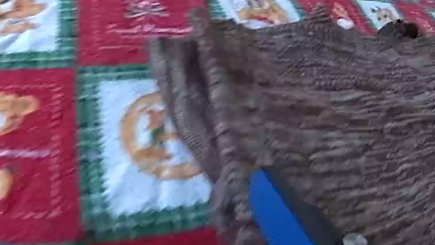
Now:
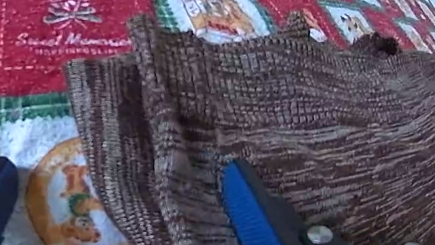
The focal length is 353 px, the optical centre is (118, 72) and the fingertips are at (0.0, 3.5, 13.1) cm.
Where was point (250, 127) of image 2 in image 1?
[280, 84]
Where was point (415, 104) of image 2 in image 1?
[433, 79]
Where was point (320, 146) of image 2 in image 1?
[337, 103]
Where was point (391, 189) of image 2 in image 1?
[403, 144]
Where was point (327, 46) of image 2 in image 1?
[351, 31]
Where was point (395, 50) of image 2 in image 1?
[416, 33]
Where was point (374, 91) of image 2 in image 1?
[390, 66]
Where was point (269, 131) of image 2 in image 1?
[295, 89]
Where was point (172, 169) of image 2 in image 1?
[222, 109]
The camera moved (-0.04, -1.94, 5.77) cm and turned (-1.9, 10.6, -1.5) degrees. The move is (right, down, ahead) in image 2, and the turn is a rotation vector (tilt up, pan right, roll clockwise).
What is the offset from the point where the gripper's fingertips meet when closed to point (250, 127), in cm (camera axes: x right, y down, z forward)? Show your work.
Match in image 1: (280, 84)
Lens distortion: significant, but it mostly cancels in the depth
With the camera's turn undone = (280, 84) rotated by (1.9, -10.6, 1.5) degrees = (206, 75)
Shift in y = 75 - 127 = -52 px
Pixels from centre = 75 - 72 = 3 px
Depth = (focal length × move down - pixels from centre × move ahead) / shift = (353 × (-1.94) - 3 × 5.77) / (-52) = (-684.82 - 17.31) / (-52) = -702.13 / (-52) = 13.5 cm
Right of the camera ≈ 5.4 cm
Down from the camera ≈ 2.2 cm
From the fingertips = (right, down, depth) - fingertips = (5.4, 2.2, 13.5) - (0.0, 3.5, 13.1) = (5.4, -1.3, 0.4) cm
Is that point where the fingertips would close? no
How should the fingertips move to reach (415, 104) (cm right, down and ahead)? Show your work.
Match in image 1: (433, 79)
Lens distortion: too large to triangulate
Depth ≈ 19.7 cm
Right of the camera ≈ 22.8 cm
Down from the camera ≈ 2.4 cm
From the fingertips = (right, down, depth) - fingertips = (22.8, 2.4, 19.7) - (0.0, 3.5, 13.1) = (22.8, -1.1, 6.6) cm
Is that point where the fingertips would close? no
